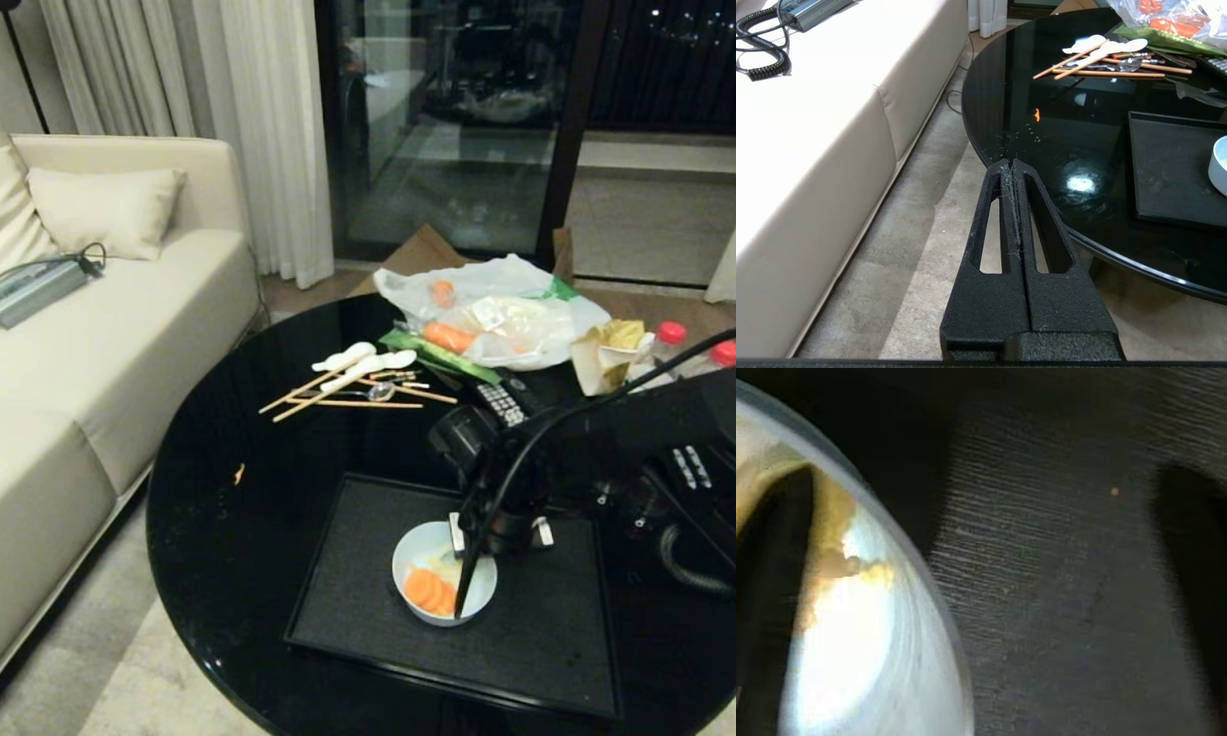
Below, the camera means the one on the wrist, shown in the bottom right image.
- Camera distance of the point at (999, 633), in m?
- 0.167 metres
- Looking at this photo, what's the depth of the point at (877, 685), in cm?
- 15.2 centimetres
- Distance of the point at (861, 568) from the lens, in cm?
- 15.1 centimetres
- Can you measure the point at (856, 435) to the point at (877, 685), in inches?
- 2.1 inches
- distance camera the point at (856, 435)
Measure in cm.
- 14.1 centimetres
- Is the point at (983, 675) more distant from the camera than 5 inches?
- yes
